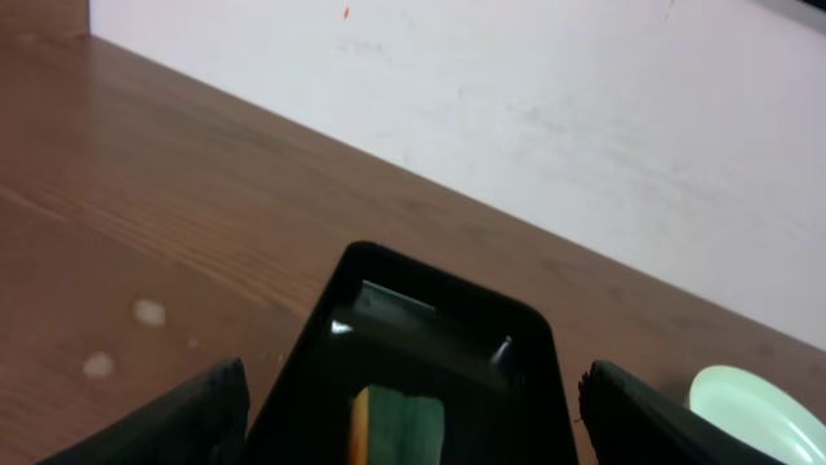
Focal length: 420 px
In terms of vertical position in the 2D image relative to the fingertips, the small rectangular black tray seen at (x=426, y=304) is further up.
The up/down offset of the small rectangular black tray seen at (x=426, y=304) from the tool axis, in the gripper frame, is 0.148 m down.
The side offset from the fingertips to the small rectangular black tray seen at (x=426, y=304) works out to 0.011 m right.
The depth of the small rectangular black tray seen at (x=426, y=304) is 0.373 m.
